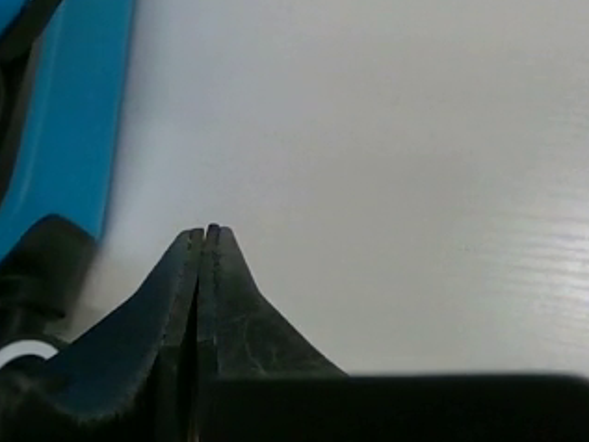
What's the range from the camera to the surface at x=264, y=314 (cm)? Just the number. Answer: 10.1
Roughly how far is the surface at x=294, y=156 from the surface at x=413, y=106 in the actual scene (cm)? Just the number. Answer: 6.4
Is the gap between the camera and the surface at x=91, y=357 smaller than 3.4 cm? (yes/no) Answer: no
